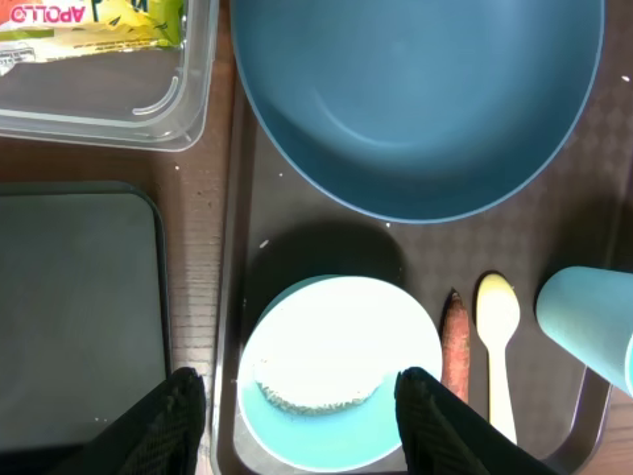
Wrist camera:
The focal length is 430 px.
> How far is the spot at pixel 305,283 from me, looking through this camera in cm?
The camera is 26.7 centimetres from the spot at pixel 305,283.
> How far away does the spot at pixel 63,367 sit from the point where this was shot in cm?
I'd say 24.9 centimetres.
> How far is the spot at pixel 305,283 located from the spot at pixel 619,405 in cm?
About 29.5 centimetres.
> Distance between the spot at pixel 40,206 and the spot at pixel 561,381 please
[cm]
About 38.4 centimetres apart.
